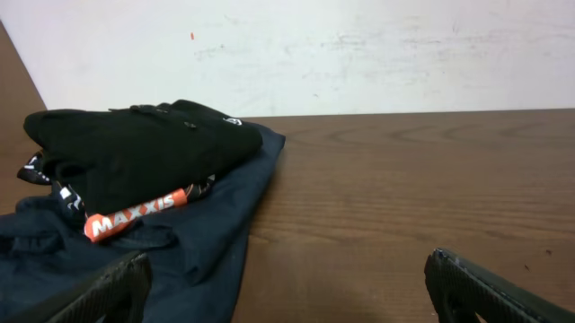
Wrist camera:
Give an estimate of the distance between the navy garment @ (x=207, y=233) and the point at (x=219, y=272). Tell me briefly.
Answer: About 3.7 centimeters apart.
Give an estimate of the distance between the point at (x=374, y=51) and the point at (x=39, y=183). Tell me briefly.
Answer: About 54.4 centimeters apart.
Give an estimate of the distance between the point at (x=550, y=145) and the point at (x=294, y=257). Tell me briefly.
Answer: About 46.6 centimeters apart.
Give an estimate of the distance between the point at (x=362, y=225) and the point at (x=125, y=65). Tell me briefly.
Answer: About 54.4 centimeters apart.
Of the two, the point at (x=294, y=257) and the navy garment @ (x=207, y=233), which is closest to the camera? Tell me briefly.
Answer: I'd say the navy garment @ (x=207, y=233).
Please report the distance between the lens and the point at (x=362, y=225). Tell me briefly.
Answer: Depth: 33.4 centimeters.
